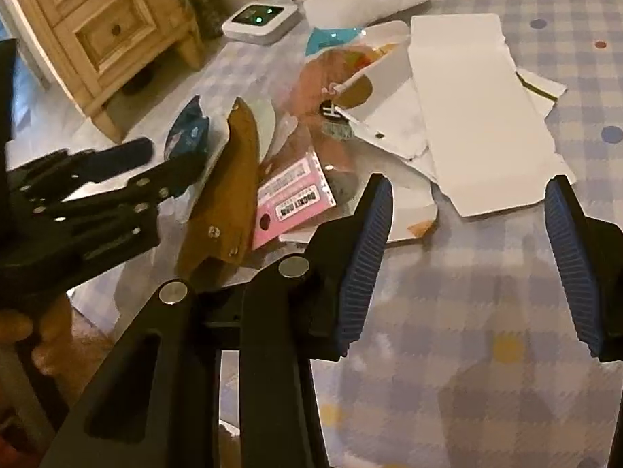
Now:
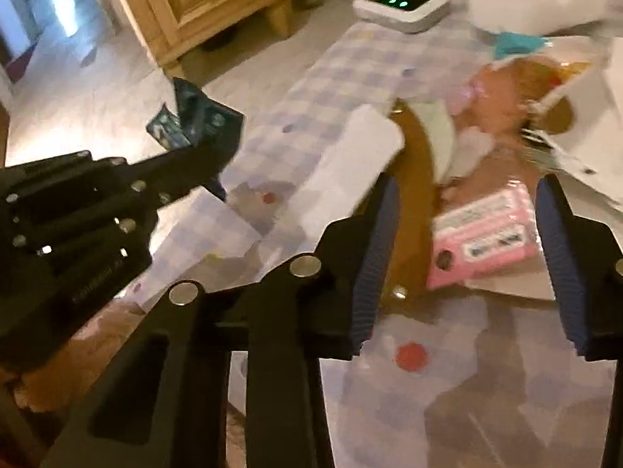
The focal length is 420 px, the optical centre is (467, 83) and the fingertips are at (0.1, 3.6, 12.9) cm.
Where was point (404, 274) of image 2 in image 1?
[234, 239]
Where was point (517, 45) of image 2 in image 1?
[332, 39]
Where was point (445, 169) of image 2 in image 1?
[266, 150]
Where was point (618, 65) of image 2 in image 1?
[417, 40]
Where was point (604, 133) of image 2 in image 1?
[398, 101]
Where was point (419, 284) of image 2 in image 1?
[247, 245]
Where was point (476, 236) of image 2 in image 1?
[284, 199]
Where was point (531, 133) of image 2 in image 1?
[330, 111]
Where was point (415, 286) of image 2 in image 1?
[244, 247]
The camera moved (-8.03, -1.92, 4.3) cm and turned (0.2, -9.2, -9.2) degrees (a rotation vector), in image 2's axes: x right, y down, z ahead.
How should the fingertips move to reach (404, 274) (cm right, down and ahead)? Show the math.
Same point in image 1: (234, 239)
Lens distortion: too large to triangulate
Depth ≈ 17.4 cm
Right of the camera ≈ -2.8 cm
Down from the camera ≈ 8.6 cm
From the fingertips = (right, down, depth) - fingertips = (-2.8, 8.6, 17.4) - (0.1, 3.6, 12.9) = (-2.9, 5.0, 4.5) cm
Between the fingers? no
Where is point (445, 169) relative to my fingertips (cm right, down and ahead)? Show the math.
Same point in image 1: (266, 150)
Lens distortion: too large to triangulate
Depth ≈ 21.2 cm
Right of the camera = (x - centre x) * depth / focal length = (445 - 467) * 21.2 / 420 = -1.1 cm
Down from the camera = (y - centre y) * depth / focal length = (169 - 83) * 21.2 / 420 = 4.3 cm
From the fingertips = (right, down, depth) - fingertips = (-1.1, 4.3, 21.2) - (0.1, 3.6, 12.9) = (-1.2, 0.7, 8.3) cm
Between the fingers? no
